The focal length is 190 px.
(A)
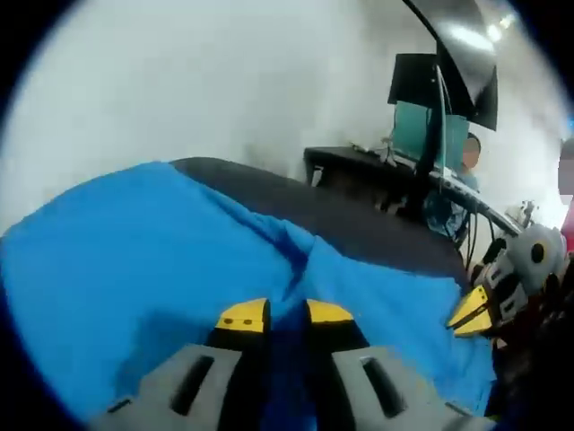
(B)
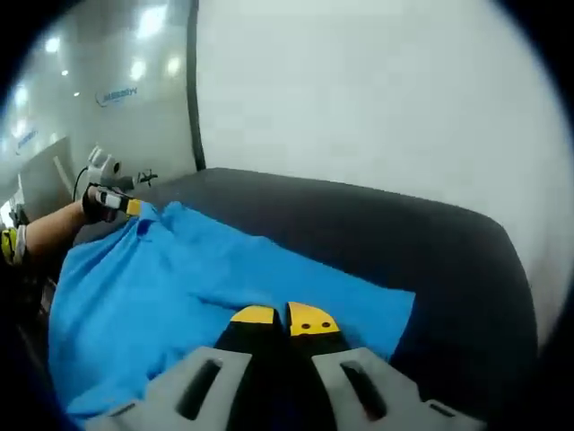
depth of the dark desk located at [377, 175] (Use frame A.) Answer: 100.1 centimetres
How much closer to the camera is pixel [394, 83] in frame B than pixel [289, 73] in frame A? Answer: 37.6 centimetres
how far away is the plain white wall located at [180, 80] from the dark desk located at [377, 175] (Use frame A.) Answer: 103.4 centimetres
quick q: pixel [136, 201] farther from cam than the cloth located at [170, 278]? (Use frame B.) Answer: yes
